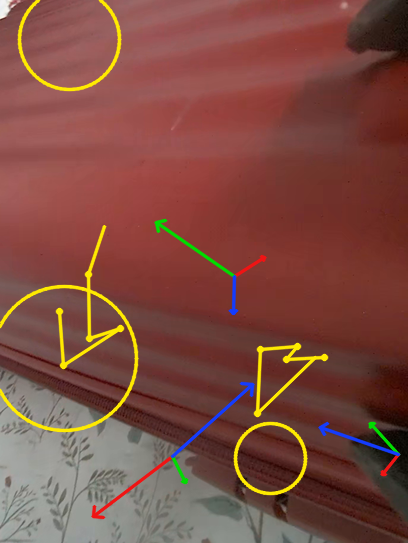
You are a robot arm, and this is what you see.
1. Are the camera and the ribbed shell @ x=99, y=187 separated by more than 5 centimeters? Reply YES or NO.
YES
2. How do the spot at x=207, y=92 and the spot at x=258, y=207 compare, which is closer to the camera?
spot at x=258, y=207
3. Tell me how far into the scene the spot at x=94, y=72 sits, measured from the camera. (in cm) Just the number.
16.4
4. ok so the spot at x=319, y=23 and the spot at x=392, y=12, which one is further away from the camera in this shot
spot at x=319, y=23
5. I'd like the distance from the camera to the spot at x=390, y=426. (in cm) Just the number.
10.4
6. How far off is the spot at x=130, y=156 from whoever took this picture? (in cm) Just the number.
12.2
